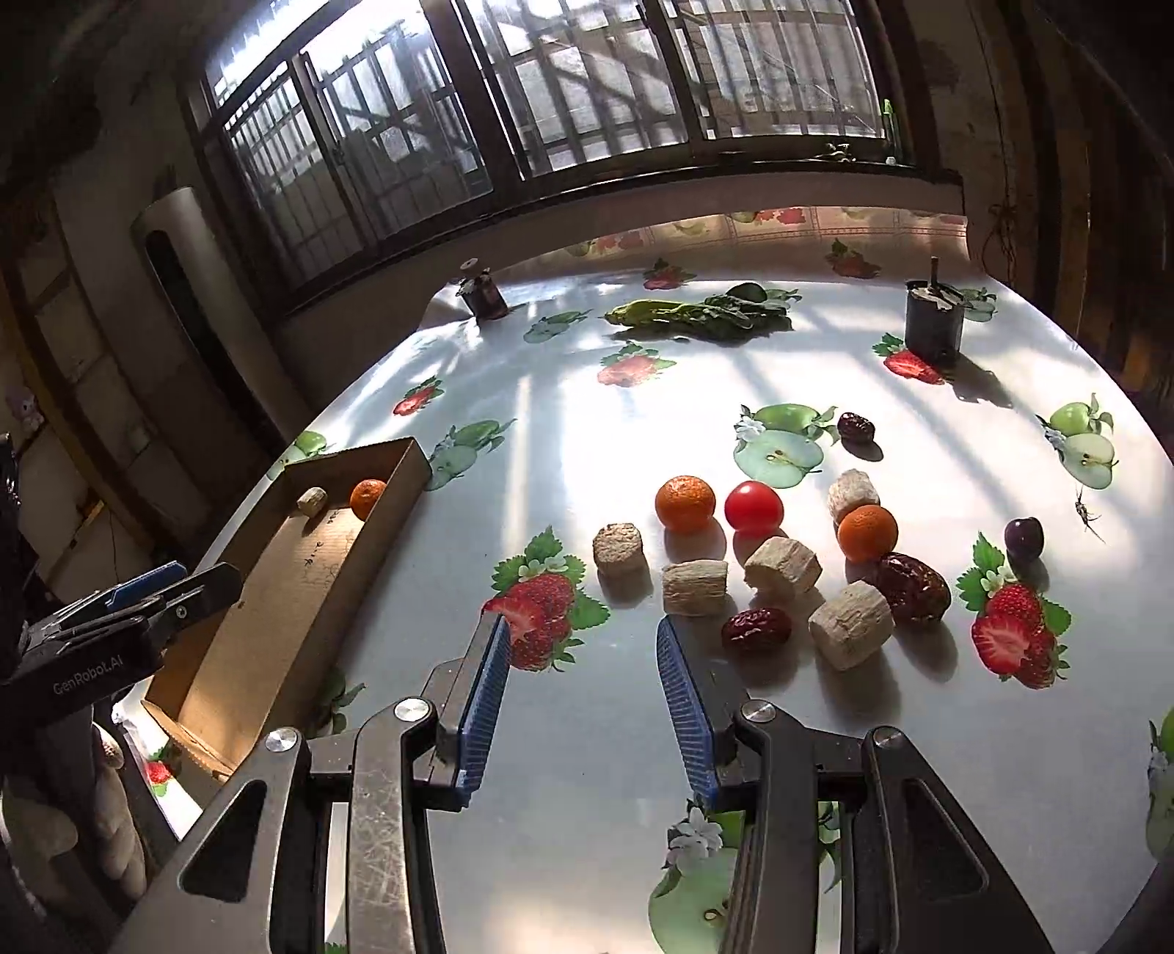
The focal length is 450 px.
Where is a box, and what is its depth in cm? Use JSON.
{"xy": [242, 674], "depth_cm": 26.3}
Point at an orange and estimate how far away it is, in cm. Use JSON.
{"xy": [687, 501], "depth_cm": 23.6}
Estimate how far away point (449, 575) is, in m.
0.281
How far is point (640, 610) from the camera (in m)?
0.224
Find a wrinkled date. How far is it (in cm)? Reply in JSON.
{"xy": [756, 630], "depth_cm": 17.8}
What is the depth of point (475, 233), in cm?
120.9
